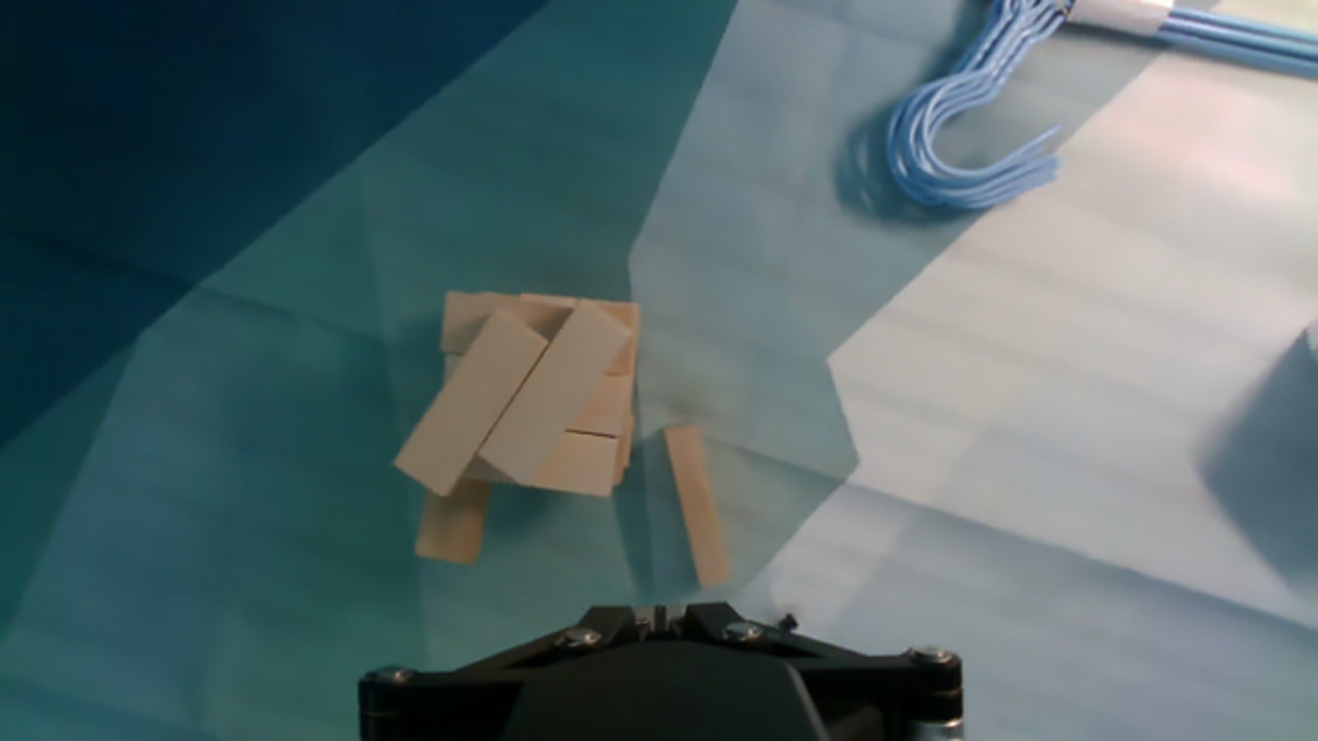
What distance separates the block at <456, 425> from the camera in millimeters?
369mm
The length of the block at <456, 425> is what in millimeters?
74mm
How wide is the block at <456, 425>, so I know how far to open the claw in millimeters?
24mm
